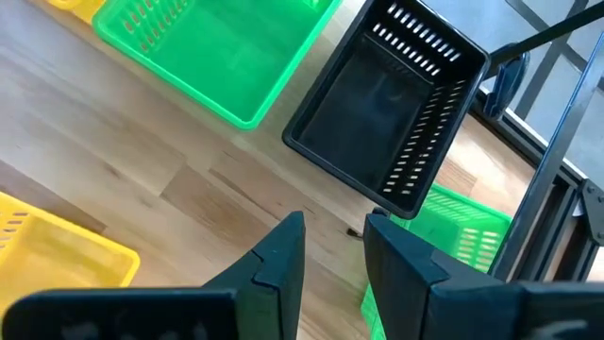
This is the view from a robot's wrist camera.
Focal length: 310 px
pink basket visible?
Nope

